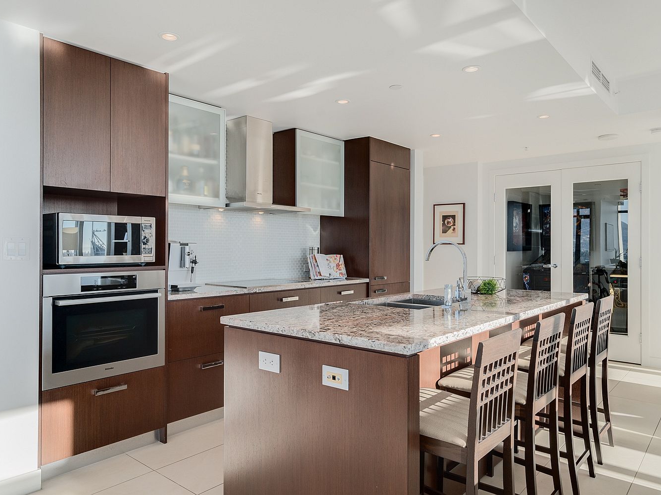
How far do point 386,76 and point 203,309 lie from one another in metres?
2.04

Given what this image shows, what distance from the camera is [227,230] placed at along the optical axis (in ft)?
14.1

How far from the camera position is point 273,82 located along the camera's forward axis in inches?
131

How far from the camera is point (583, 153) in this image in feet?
18.7

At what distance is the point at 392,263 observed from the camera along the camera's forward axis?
5181 mm

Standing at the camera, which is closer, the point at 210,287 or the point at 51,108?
the point at 51,108

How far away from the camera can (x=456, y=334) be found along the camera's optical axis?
186 cm

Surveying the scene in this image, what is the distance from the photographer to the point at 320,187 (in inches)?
189

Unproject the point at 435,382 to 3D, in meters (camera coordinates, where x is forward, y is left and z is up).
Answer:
(2.42, -0.53, -0.68)

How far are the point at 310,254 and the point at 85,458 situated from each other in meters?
2.73

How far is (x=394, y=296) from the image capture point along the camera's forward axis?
317 cm

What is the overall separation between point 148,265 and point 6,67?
4.39ft

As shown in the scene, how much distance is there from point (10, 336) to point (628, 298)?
5783mm

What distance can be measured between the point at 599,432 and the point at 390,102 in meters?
2.67

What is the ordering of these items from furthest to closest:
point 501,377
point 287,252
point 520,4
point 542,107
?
point 287,252 → point 542,107 → point 520,4 → point 501,377

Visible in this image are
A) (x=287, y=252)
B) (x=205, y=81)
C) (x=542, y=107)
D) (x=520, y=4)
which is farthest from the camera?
(x=287, y=252)

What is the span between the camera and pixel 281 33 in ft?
8.47

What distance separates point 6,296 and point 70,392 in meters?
0.65

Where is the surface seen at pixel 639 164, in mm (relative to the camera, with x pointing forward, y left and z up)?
(5301, -3402, 918)

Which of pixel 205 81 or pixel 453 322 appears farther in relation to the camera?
pixel 205 81

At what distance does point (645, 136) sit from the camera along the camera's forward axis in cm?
492

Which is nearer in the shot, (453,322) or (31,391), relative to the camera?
(453,322)

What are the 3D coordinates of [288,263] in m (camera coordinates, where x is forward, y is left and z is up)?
(4.93, 0.43, -0.17)
